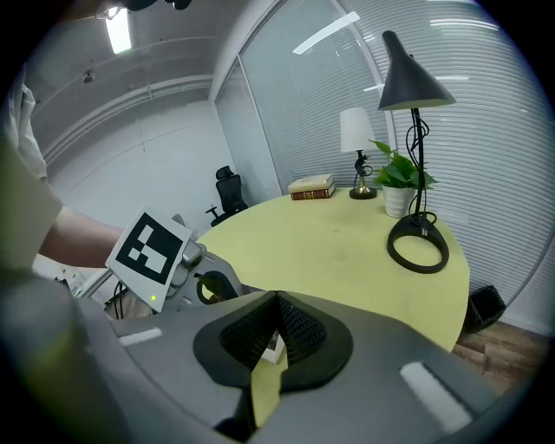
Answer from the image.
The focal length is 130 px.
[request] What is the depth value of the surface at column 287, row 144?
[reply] 42.2 in
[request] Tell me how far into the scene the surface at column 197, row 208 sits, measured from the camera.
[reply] 81.3 in
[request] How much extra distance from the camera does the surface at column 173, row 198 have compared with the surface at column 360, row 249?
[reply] 60.9 in
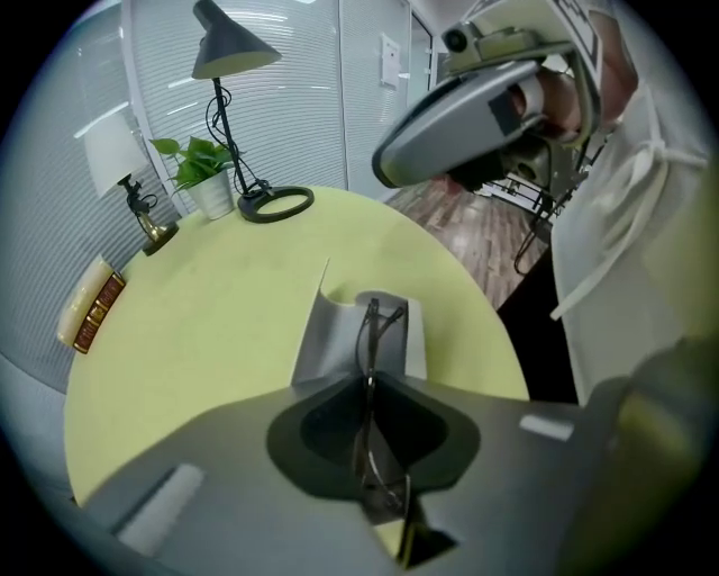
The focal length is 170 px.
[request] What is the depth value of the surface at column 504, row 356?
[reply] 4.9 in
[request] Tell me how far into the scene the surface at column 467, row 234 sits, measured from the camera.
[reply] 55.2 in
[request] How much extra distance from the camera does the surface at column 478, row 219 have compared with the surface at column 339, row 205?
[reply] 50.6 in
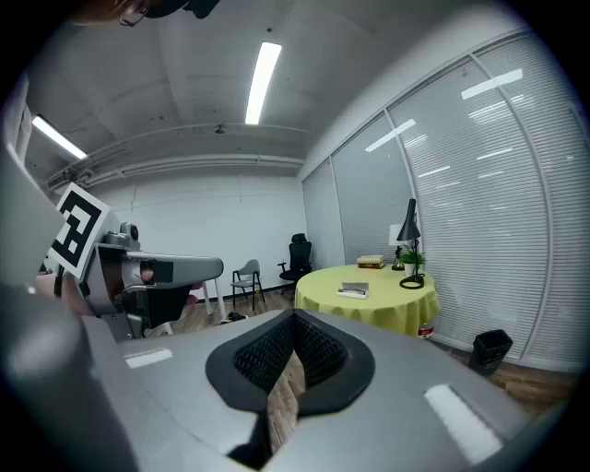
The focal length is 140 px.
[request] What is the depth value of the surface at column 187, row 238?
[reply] 93.8 in
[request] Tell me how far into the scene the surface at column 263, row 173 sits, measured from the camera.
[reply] 119.6 in
